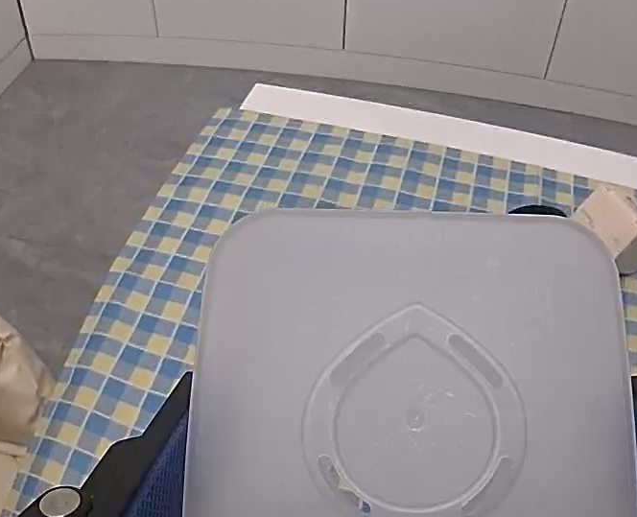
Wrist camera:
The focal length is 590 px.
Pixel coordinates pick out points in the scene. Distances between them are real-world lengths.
Q: What is the distance between the spot at pixel (288,293) and the spot at pixel (264,160), measured point to point? A rough figure will do.
A: ~0.40 m.
Q: Estimate depth: the spot at pixel (135,63). A rough figure will do.
A: ~1.42 m.
Q: For this image, determine the depth of the spot at pixel (21,321). A rough figure will do.
A: ~0.94 m.
Q: What's the depth of the spot at pixel (455,509) in this frame? A rough figure will do.
A: ~0.09 m.
Q: What is the depth value of the spot at pixel (535,130)? A rough figure will do.
A: ~1.25 m.
Q: At what distance from the camera does the spot at pixel (603,401) appear? A rough figure will do.
A: ~0.09 m.
Q: Let me know the depth of the spot at pixel (264,160). A rough figure will do.
A: ~0.50 m.
Q: How far away from the viewer does the spot at pixel (288,293) sit? A rough figure will do.
A: ~0.11 m.
